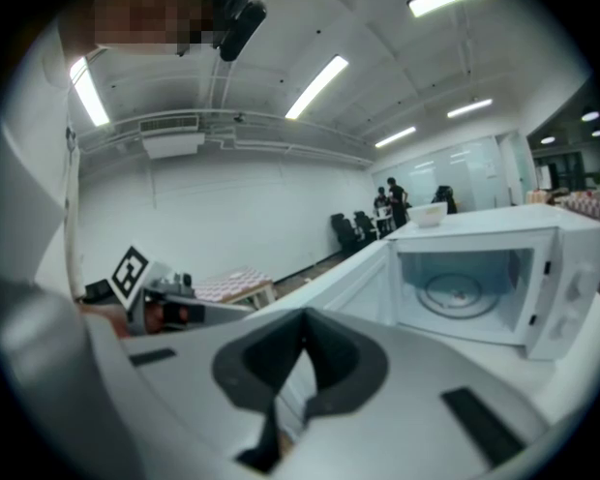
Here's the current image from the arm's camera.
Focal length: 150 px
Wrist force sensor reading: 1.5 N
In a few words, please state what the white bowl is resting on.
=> On top of the microwave
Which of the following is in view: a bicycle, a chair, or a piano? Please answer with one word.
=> Chair
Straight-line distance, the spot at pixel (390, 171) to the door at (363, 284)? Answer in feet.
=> Roughly 19.5 feet.
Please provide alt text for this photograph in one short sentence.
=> A gripper faces an open white appliance in a bright room with people in the background.
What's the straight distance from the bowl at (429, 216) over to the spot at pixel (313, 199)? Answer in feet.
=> Roughly 11.7 feet.
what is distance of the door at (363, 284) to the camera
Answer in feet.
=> Roughly 0.8 feet.
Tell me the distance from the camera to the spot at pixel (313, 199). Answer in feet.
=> Roughly 12.1 feet.
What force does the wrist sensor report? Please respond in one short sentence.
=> The wrist force sensor reports 1.5 N.
